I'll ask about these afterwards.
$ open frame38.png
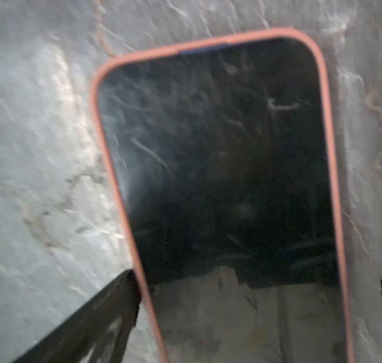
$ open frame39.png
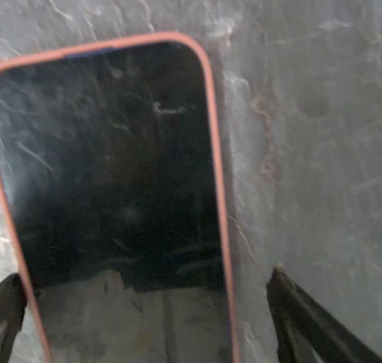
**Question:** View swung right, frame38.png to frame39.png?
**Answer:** yes

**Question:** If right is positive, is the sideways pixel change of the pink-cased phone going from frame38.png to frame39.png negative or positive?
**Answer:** negative

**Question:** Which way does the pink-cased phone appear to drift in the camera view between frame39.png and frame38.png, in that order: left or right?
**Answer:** right

